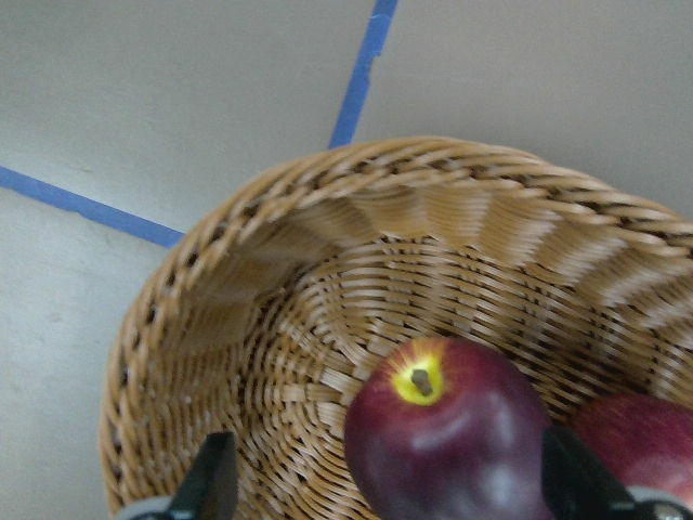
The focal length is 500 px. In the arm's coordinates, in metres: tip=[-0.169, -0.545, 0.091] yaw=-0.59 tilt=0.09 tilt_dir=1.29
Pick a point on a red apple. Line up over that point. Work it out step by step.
Red apple: at (446, 423)
Where the gripper would land: (383, 416)
Offset right in the image ≈ 0.022 m
Offset up in the image ≈ -0.001 m
Image right, in the arm's axes = (cos(yaw), sin(yaw)) = (cos(-0.59), sin(-0.59)) = (0.831, -0.556)
Image up, in the arm's axes = (-sin(yaw), cos(yaw)) = (0.556, 0.831)
Move = offset right · image right + offset up · image up = 0.022 · (0.831, -0.556) + (-0.001) · (0.556, 0.831) = (0.018, -0.013) m
Goal = tip + move = (-0.169, -0.545) + (0.018, -0.013) = (-0.151, -0.558) m
Length of the move = √(0.018² + (-0.013)²) = 0.022 m
Lined up before the move (within 0.02 m)? 0.022 ≥ 0.02, so no
